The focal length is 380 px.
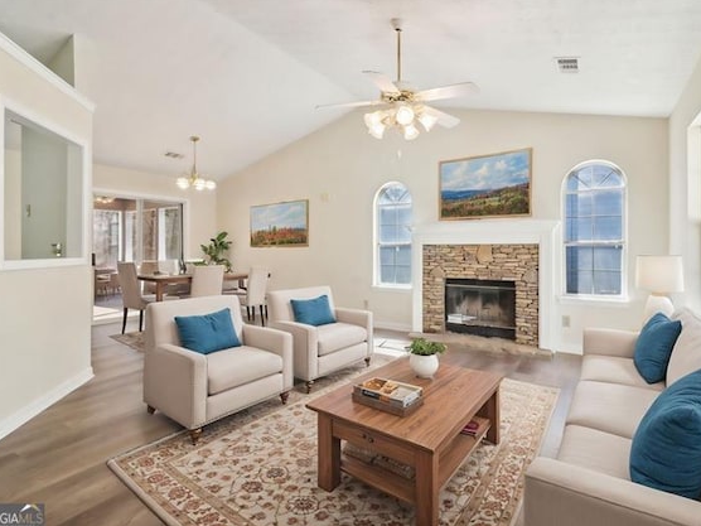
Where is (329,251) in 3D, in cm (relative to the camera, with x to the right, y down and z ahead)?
(-35, -20, 675)

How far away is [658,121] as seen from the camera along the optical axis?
3960mm

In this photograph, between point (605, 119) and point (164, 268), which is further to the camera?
point (164, 268)

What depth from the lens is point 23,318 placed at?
9.80 ft

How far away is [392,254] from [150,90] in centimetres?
393

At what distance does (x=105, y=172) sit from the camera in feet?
22.2

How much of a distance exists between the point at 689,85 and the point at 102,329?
25.3 ft

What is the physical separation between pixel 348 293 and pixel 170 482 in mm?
4517

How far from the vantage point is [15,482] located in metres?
2.18

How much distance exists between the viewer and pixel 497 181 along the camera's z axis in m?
4.98

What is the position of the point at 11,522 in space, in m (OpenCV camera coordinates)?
(-1.61, 1.24, 1.91)

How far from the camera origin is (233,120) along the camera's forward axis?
594cm

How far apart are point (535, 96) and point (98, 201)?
31.1 feet

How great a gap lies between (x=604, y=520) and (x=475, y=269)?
13.6ft

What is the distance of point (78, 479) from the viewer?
85.9 inches

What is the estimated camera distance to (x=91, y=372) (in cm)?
390

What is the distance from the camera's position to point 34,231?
4.03 metres

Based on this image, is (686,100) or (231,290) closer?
(686,100)

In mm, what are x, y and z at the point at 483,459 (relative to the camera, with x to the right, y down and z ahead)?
(820, 1206, 2297)

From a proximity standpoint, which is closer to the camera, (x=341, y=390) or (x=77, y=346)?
(x=341, y=390)

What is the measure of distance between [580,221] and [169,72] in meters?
5.22

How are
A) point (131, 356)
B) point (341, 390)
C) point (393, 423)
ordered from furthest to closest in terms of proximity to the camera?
point (131, 356) → point (341, 390) → point (393, 423)

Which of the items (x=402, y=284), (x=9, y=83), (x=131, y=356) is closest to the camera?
(x=9, y=83)
